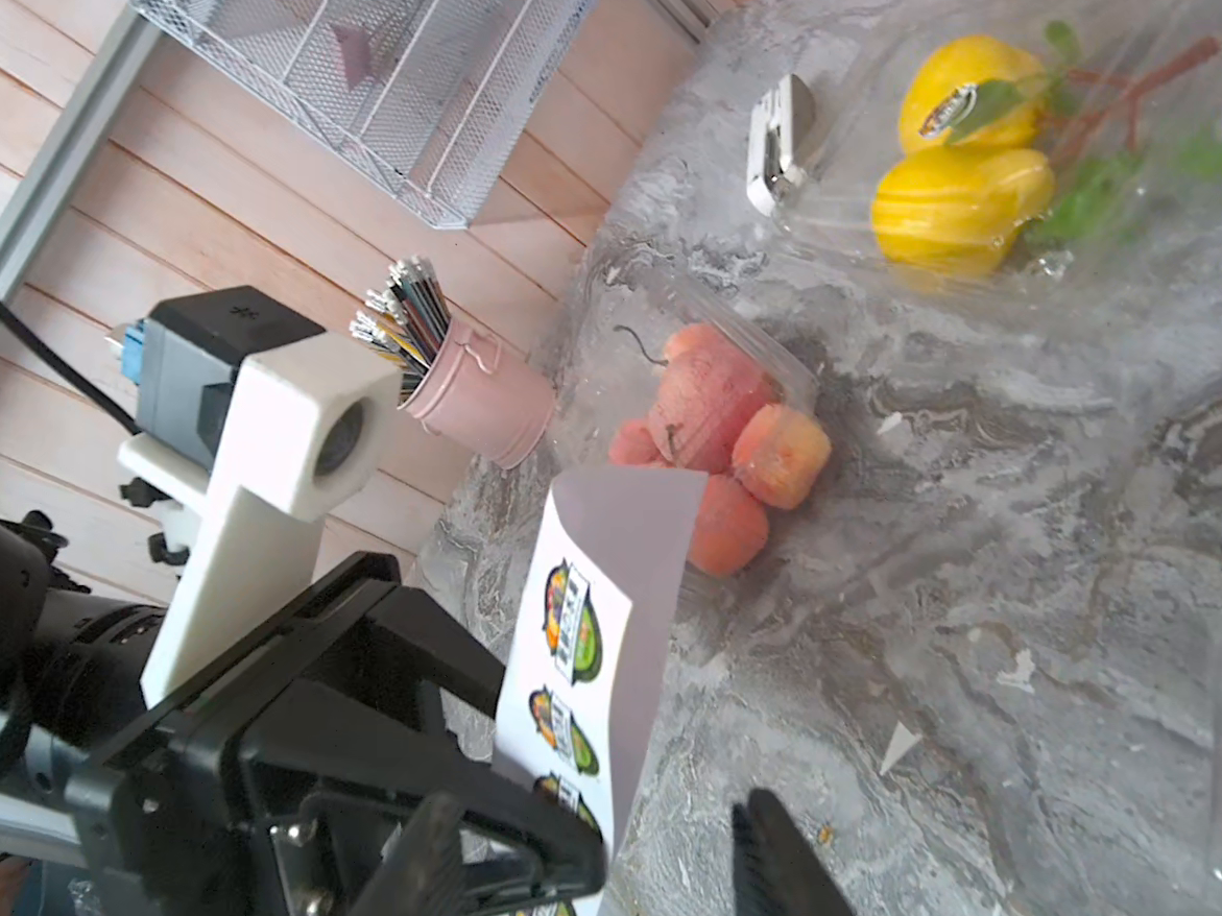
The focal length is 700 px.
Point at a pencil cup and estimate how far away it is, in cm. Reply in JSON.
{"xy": [479, 402], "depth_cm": 59.5}
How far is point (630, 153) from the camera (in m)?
0.811
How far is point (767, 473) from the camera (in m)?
0.329
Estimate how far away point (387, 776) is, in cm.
13.9
